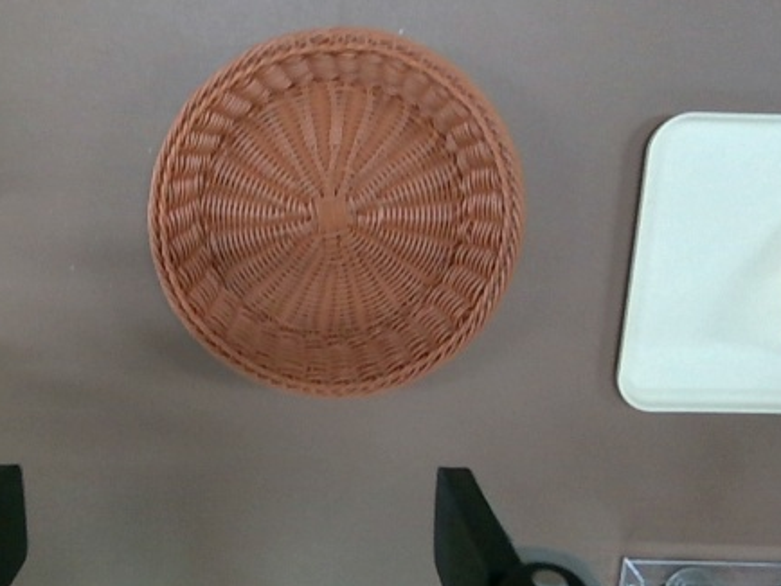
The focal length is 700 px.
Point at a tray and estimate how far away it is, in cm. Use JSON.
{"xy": [715, 265], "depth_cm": 60.8}
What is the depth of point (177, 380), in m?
0.634
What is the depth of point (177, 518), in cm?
66.5
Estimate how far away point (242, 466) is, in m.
0.653
